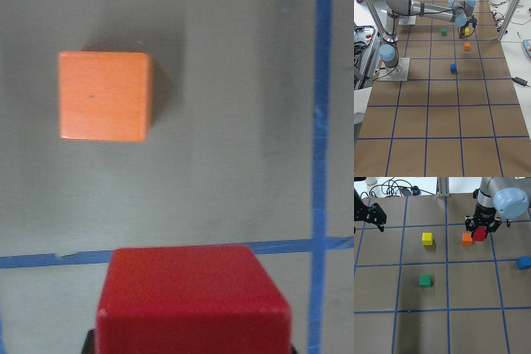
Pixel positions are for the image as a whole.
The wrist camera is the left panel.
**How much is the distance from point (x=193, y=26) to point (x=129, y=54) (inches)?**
Approx. 2.5 inches.

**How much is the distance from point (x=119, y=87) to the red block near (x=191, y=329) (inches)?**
Approx. 6.4 inches.

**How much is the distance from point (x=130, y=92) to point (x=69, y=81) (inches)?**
Approx. 1.4 inches.

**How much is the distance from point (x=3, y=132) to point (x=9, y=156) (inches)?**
Approx. 0.7 inches.

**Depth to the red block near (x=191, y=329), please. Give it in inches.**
Approx. 4.6 inches.

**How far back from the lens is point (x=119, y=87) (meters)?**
Approx. 0.245 meters.

